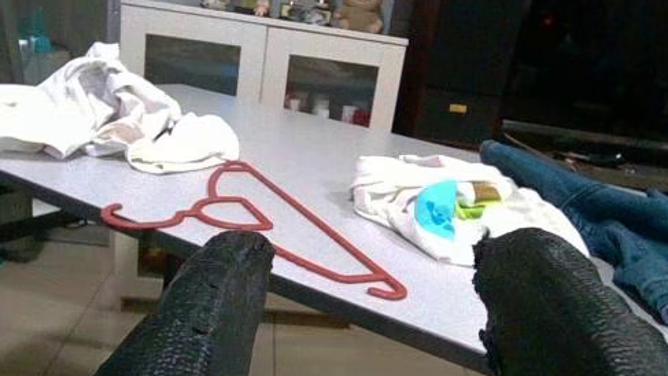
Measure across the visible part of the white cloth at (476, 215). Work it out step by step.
Physical span ≈ 23.6 cm
Opposite edges: (352, 189), (580, 237)
Span in the image = sqrt((580 - 352)^2 + (237 - 189)^2) = 233 px
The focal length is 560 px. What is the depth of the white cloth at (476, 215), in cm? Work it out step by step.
Depth = focal length * physical span / span in the image = 560 * 23.6 / 233 = 56.7 cm
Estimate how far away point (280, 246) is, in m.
0.48
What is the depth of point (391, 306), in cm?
40.4
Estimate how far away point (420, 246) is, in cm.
52.3
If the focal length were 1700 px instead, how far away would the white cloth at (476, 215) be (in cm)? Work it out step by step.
Depth = focal length * physical span / span in the image = 1700 * 23.6 / 233 = 172.2 cm
